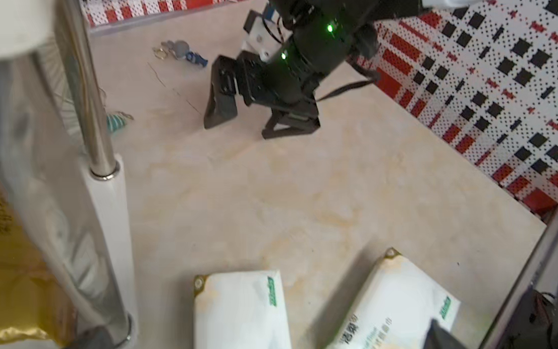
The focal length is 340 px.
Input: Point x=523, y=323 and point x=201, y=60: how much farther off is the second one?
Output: 13.9 centimeters behind.
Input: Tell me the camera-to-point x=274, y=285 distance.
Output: Around 34.6 centimeters.
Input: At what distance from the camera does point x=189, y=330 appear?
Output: The camera is 35.5 centimeters from point x=189, y=330.
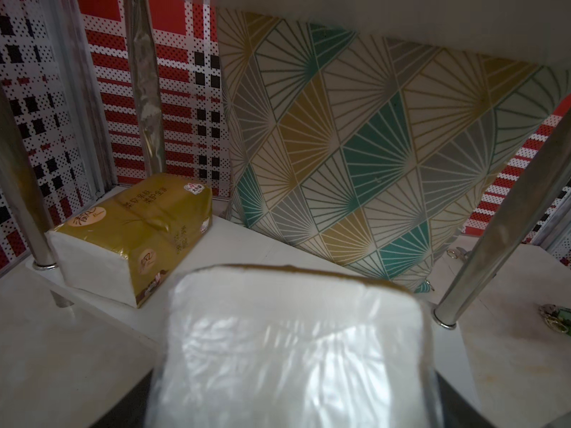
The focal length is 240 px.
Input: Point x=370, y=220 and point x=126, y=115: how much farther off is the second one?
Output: 23.5 centimeters behind.
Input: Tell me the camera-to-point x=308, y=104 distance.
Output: Around 25.8 centimeters.
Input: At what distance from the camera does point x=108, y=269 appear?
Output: The camera is 23.3 centimeters from point x=108, y=269.
